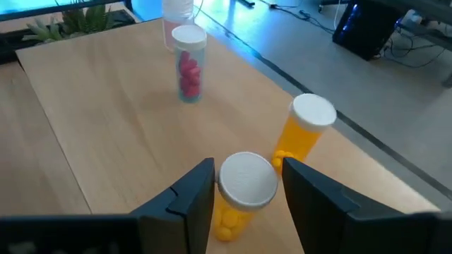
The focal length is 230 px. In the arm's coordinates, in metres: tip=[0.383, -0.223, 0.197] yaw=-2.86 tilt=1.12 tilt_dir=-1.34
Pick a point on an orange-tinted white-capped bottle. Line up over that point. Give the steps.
Orange-tinted white-capped bottle: pixel (304, 134)
Where the gripper would land: (252, 166)
Offset right in the picture ≈ 0.033 m
Offset up in the picture ≈ 0.028 m
Picture right, in the arm's axes = (cos(yaw), sin(yaw)) = (cos(-2.86), sin(-2.86)) = (-0.961, -0.278)
Picture up, in the arm's axes = (-sin(yaw), cos(yaw)) = (0.278, -0.961)
Move = offset right * picture right + offset up * picture up = 0.033 * (-0.961, -0.278) + 0.028 * (0.278, -0.961) = (-0.024, -0.036) m
Target = tip + move = (0.383, -0.223) + (-0.024, -0.036) = (0.359, -0.259) m
Length of the move = sqrt((-0.024)^2 + (-0.036)^2) = 0.043 m
Lined up before the move (within 0.02 m)? 0.043 >= 0.02, so no
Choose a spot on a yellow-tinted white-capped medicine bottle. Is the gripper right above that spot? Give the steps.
Yellow-tinted white-capped medicine bottle: pixel (243, 194)
Where the gripper would land: (252, 166)
Offset right in the picture ≈ -0.006 m
Offset up in the picture ≈ -0.018 m
Picture right, in the arm's axes = (cos(yaw), sin(yaw)) = (cos(-2.86), sin(-2.86)) = (-0.961, -0.278)
Picture up, in the arm's axes = (-sin(yaw), cos(yaw)) = (0.278, -0.961)
Move = offset right * picture right + offset up * picture up = -0.006 * (-0.961, -0.278) + (-0.018) * (0.278, -0.961) = (0.001, 0.019) m
Target = tip + move = (0.383, -0.223) + (0.001, 0.019) = (0.384, -0.204) m
Length of the move = sqrt(0.001^2 + 0.019^2) = 0.019 m
Lined up (within 0.02 m)? 0.019 < 0.02, so yes
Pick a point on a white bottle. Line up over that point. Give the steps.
White bottle: pixel (176, 10)
Where the gripper would land: (252, 166)
Offset right in the picture ≈ -0.065 m
Offset up in the picture ≈ 0.177 m
Picture right, in the arm's axes = (cos(yaw), sin(yaw)) = (cos(-2.86), sin(-2.86)) = (-0.961, -0.278)
Picture up, in the arm's axes = (-sin(yaw), cos(yaw)) = (0.278, -0.961)
Move = offset right * picture right + offset up * picture up = -0.065 * (-0.961, -0.278) + 0.177 * (0.278, -0.961) = (0.112, -0.152) m
Target = tip + move = (0.383, -0.223) + (0.112, -0.152) = (0.495, -0.375) m
Length of the move = sqrt(0.112^2 + (-0.152)^2) = 0.189 m
Lined up before the move (within 0.02 m)? 0.189 >= 0.02, so no
